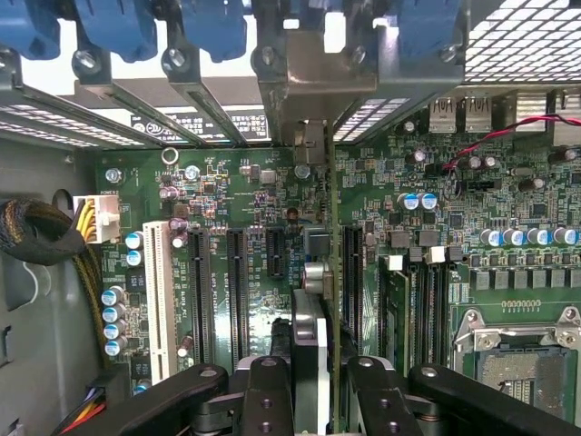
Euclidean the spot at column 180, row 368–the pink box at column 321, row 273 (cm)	pink box not found
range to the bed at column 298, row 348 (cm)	not in the image
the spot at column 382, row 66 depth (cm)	8.0
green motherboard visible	Y
